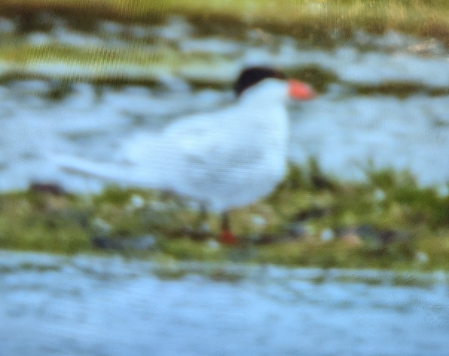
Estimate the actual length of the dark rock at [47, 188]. ~0.048 metres.
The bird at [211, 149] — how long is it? ~0.347 metres.
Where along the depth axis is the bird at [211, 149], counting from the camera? ~0.823 metres.
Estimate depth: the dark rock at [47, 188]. ~0.851 metres.
